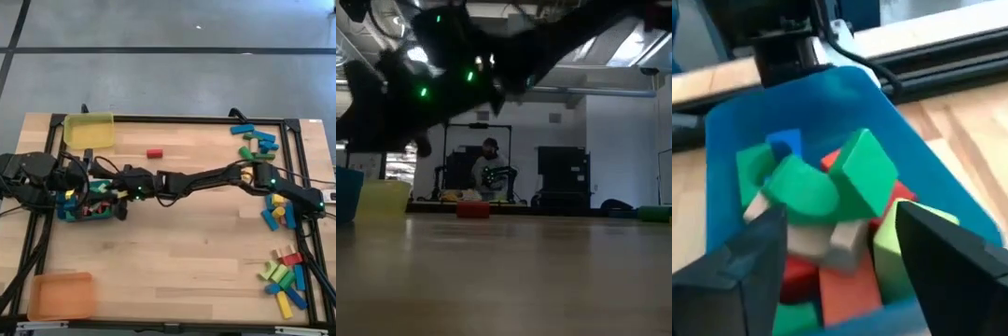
Input: Is the blue rectangular plastic tray @ (728,159) still farther away than 9cm along the line the tool tip is pointing?
Options: Yes | No
Output: Yes
Input: what sideways move puts the gripper in line with the blue rectangular plastic tray @ (728,159)?
Options: right: 7.2cm | left: 7.2cm
Output: left: 7.2cm
